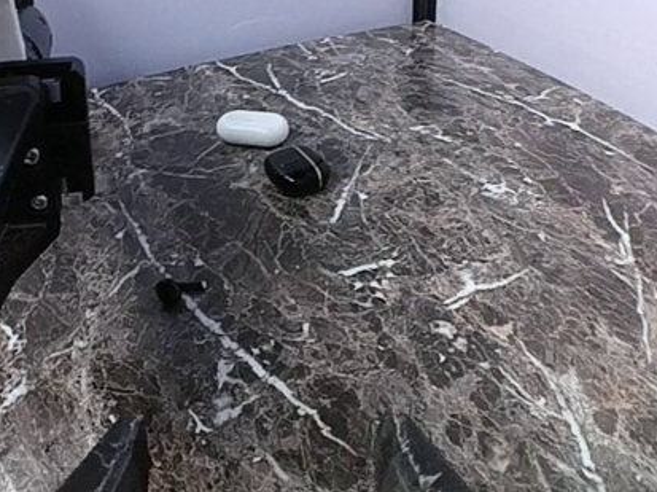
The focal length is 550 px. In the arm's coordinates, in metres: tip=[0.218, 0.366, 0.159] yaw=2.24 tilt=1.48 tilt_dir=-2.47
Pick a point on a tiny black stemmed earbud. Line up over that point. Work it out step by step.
Tiny black stemmed earbud: at (171, 290)
Where the gripper would land: below the picture
Gap right in the picture ≈ -0.065 m
Gap up in the picture ≈ 0.195 m
Picture right, in the arm's axes = (cos(yaw), sin(yaw)) = (cos(2.24), sin(2.24)) = (-0.620, 0.784)
Picture up, in the arm's axes = (-sin(yaw), cos(yaw)) = (-0.784, -0.620)
Move = gap right × picture right + gap up × picture up = -0.065 × (-0.620, 0.784) + 0.195 × (-0.784, -0.620) = (-0.113, -0.172) m
Goal = tip + move = (0.218, 0.366) + (-0.113, -0.172) = (0.105, 0.194) m
Distance to move = √((-0.113)² + (-0.172)²) = 0.206 m
Already lined up (within 0.02 m)? 0.206 ≥ 0.02, so no
